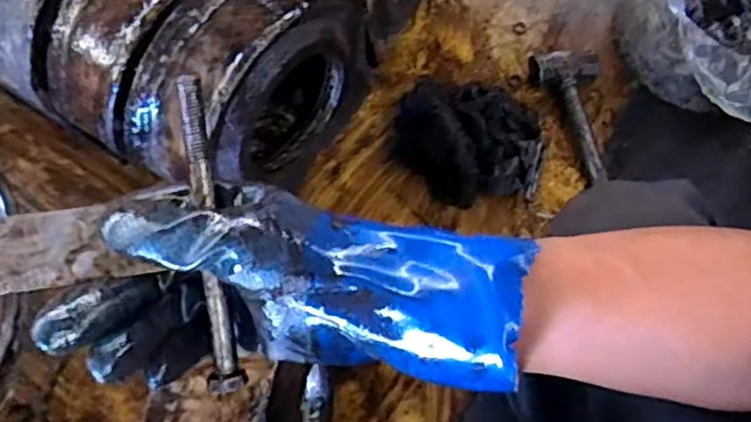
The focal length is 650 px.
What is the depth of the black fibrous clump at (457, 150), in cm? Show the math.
Opposite edges: (388, 146), (545, 146)
Real size ≈ 21.5 cm
Size in the image = 545 - 388 = 157 px
Depth = focal length * real size / size in the image = 650 * 21.5 / 157 = 89.0 cm
